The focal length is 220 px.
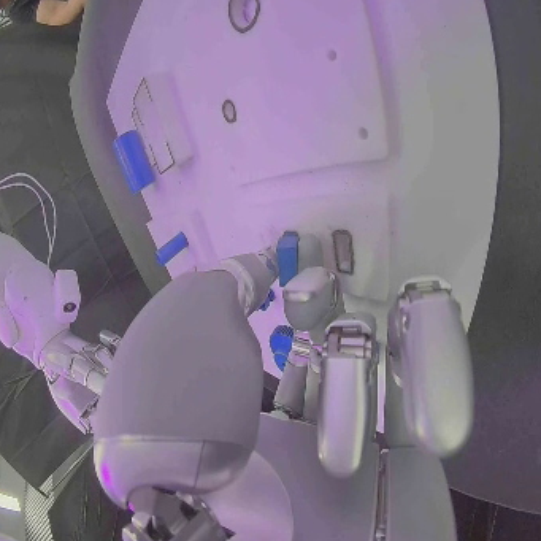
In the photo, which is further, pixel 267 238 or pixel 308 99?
pixel 267 238

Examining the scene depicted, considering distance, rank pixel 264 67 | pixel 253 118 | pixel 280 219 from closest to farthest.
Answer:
pixel 264 67, pixel 253 118, pixel 280 219

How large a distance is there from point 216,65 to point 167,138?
0.231ft

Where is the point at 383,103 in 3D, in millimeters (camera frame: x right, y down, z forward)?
(47, -57, 75)

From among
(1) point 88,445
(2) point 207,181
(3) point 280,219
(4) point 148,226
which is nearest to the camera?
(3) point 280,219

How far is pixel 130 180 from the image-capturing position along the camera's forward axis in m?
0.221

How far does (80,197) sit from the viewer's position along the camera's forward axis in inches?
29.72

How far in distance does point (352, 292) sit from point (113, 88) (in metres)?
0.349

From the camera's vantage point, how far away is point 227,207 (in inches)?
7.04

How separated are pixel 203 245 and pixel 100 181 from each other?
1.638ft

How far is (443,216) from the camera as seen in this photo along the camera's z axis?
82 millimetres

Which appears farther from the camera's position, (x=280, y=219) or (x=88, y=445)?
(x=88, y=445)

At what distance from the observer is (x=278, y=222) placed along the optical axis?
146mm

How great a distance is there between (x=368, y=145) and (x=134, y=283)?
1.293m

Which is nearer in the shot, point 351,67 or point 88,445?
point 351,67

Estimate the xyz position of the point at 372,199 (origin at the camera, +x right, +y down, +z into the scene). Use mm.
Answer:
(50, -29, 99)

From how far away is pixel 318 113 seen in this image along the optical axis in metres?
0.093

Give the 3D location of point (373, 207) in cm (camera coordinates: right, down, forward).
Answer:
(5.1, -2.6, 9.8)

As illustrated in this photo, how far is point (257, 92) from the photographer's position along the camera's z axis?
106 millimetres

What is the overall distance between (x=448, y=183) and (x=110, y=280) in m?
1.268

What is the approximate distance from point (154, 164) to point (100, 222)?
973 millimetres

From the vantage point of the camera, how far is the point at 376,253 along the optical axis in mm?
108

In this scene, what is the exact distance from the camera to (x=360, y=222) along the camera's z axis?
0.350ft
